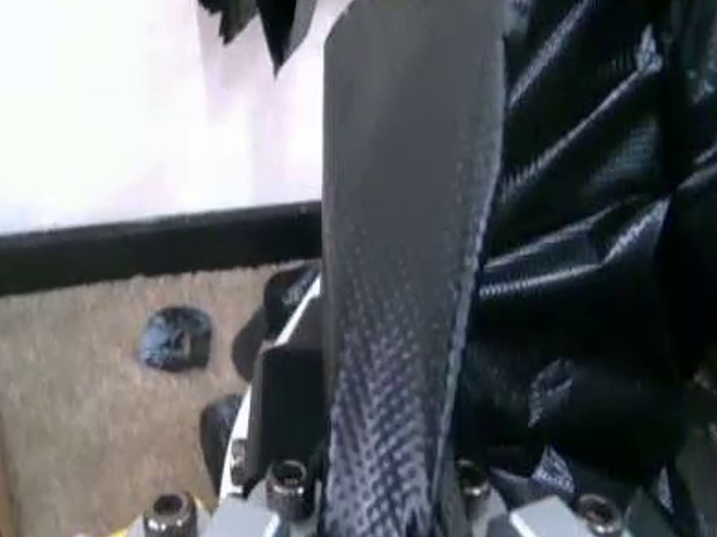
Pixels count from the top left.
Out of the garbage bag at [412, 352] and the point at [258, 146], closest to the camera is the garbage bag at [412, 352].
Out of the point at [102, 94] and the point at [432, 471], closest to the camera is the point at [432, 471].
In camera coordinates, the point at [160, 146] has a depth of 19.0 inches.
From the point at [258, 146] to the garbage bag at [412, 352] it is 17.5 inches.
The point at [245, 67] sits 18.6 inches from the camera.
The distance between the lens and the point at [68, 166] is 18.3 inches.
The z-distance from the camera to the point at [300, 65] is 19.2 inches.
The straight-line distance between the point at [245, 67] and the point at [432, 471] is 16.6 inches.
